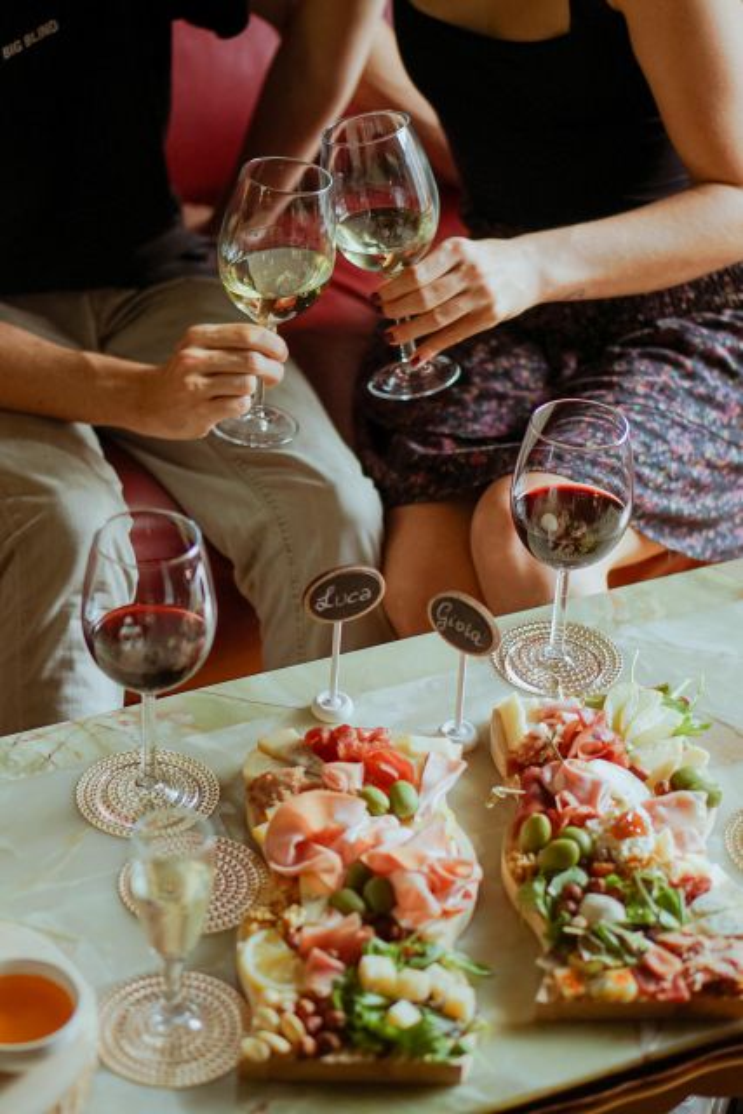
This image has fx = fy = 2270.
What is the length of the second wine glass with white wine at column 274, row 268 at its widest or tallest, whichever is longer?
0.2 m
Can you estimate how long the name card on stick at column 338, row 611 is?
0.1 m
Find the distance between the lemon slice at column 268, row 966 and the second wine glass with white wine at column 274, row 268.
0.6 m
Is the second wine glass with white wine at column 274, row 268 small enough across to fit a 0.1 m opening?
yes
Would a ruler show the lemon slice at column 268, row 966 as wider than 0.1 m?
no
how far away is the lemon slice at column 268, row 966 from the camera in this shot
1.4 m
